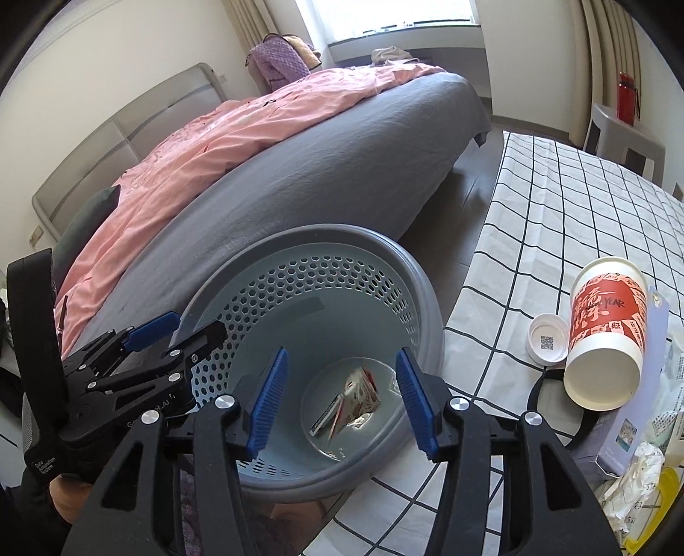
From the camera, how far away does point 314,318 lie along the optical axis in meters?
0.374

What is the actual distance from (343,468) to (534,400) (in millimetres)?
128

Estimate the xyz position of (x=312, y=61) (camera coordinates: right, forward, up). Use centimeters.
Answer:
(-20.9, 133.3, 158.1)

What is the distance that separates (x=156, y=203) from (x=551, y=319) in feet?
1.893

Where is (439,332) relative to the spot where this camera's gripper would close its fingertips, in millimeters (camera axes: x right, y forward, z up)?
(62, 33, 6)

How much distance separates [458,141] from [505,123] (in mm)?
1163

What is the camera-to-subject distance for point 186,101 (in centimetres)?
146.6

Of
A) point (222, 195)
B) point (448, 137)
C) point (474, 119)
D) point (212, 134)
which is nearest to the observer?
point (222, 195)

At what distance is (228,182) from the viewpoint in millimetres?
399

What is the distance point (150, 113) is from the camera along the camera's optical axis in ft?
4.251

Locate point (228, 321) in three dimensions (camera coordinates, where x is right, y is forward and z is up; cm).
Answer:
(-14.1, 30.3, -4.3)

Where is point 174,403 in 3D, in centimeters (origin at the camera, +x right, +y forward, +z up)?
(-8.6, 10.4, -6.0)

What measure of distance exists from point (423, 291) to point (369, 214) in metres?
0.332

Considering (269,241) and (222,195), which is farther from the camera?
(222,195)

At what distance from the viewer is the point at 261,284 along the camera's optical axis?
0.316 metres

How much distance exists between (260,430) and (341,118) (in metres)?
0.568

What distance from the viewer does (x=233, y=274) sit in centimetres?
29.1

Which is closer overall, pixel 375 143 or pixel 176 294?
pixel 176 294

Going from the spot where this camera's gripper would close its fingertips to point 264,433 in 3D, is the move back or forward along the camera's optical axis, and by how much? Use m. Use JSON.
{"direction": "back", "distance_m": 0.051}

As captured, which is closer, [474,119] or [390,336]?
[390,336]

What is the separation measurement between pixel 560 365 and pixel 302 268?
11.19 inches

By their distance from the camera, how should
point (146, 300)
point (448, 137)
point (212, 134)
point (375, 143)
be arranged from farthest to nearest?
point (448, 137)
point (212, 134)
point (375, 143)
point (146, 300)

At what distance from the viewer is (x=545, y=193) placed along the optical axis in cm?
23.5

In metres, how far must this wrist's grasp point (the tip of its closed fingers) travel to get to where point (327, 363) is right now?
0.330

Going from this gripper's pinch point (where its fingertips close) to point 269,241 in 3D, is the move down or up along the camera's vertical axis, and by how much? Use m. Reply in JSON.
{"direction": "up", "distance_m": 0.088}

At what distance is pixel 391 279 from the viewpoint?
0.242 metres

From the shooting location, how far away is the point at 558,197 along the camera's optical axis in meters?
0.227
